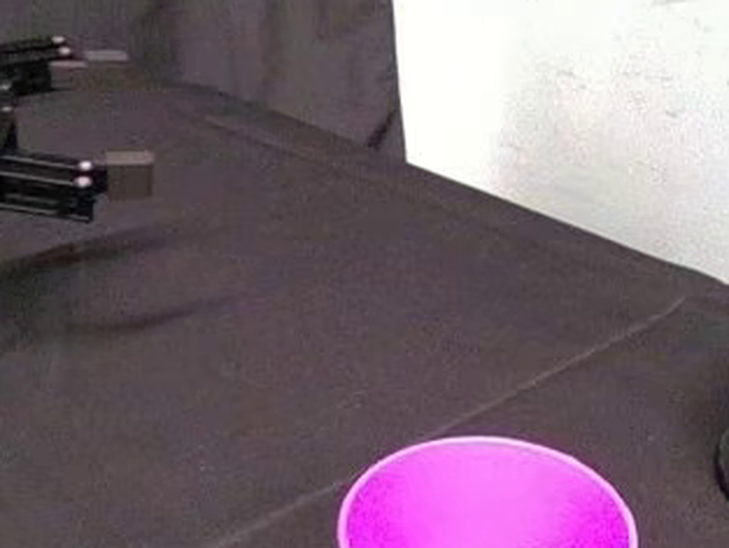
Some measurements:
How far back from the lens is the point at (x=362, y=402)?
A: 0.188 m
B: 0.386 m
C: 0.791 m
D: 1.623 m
B
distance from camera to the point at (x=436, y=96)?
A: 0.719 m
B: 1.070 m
B
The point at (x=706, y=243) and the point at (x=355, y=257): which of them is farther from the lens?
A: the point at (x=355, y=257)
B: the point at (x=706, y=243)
B
